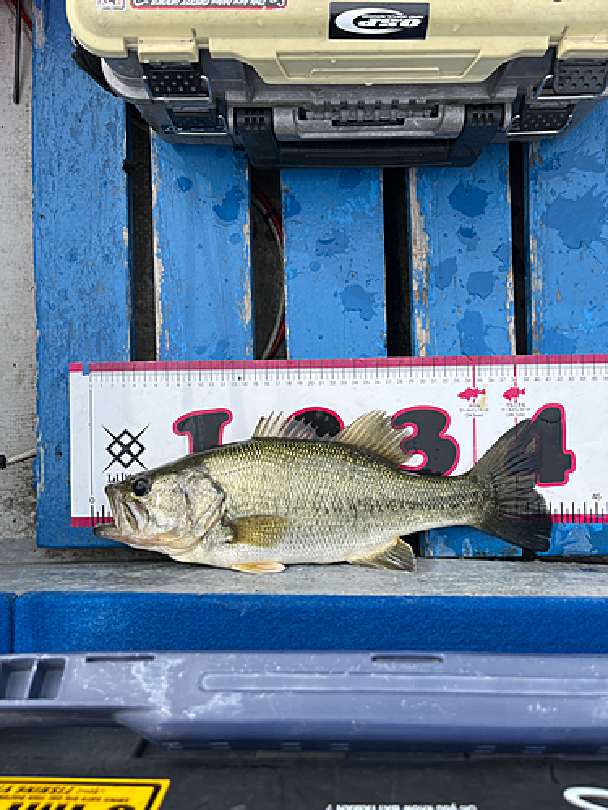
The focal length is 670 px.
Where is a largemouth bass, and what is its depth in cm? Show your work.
Location: (321, 499)
Opposite edges: (94, 528), (535, 490)
Span in pixels = sqrt((535 - 94)**2 + (528 - 490)**2) = 443 px
True span ~ 40.3 cm
Depth = focal length * true span / span in pixels = 670 * 40.3 / 443 = 61.0 cm
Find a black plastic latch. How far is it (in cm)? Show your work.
Location: (177, 80)
Opposite edges: (145, 78), (208, 83)
Span in pixels = sqrt((208 - 145)**2 + (83 - 78)**2) = 63 px
True span ~ 5.0 cm
Depth = focal length * true span / span in pixels = 670 * 5.0 / 63 = 53.2 cm
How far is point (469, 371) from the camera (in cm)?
65.9
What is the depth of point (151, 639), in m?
0.56
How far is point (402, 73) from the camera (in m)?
0.53
